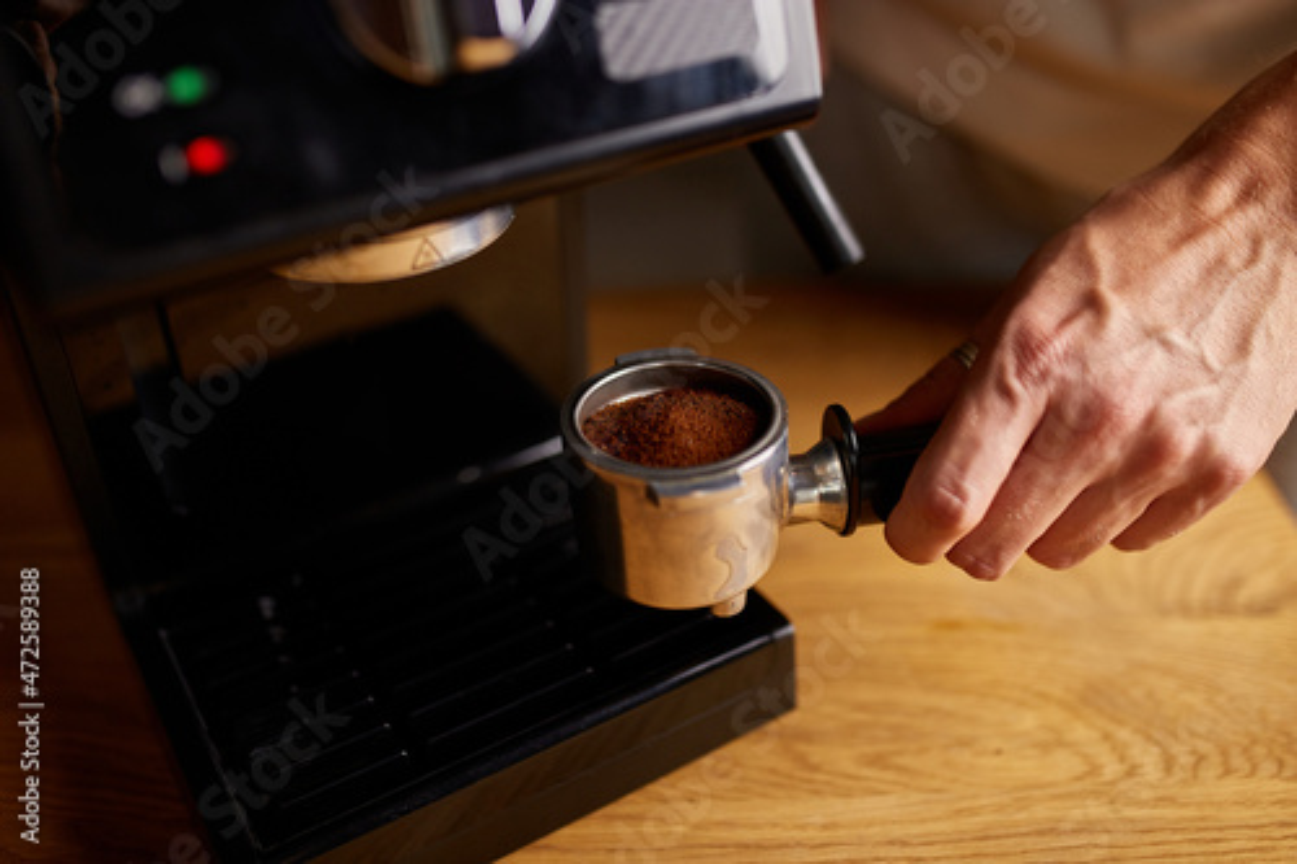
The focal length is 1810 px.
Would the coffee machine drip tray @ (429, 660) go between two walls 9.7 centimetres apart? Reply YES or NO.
NO
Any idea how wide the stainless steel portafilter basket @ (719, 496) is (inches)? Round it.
Something like 3 inches.
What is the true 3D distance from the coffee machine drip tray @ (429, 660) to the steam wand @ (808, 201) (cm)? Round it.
Somewhere around 20 centimetres.
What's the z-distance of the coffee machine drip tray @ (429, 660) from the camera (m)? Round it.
About 0.61 metres.
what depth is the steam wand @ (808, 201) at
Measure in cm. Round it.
It's 60 centimetres away.
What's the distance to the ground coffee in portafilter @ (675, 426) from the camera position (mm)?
The depth is 547 millimetres.
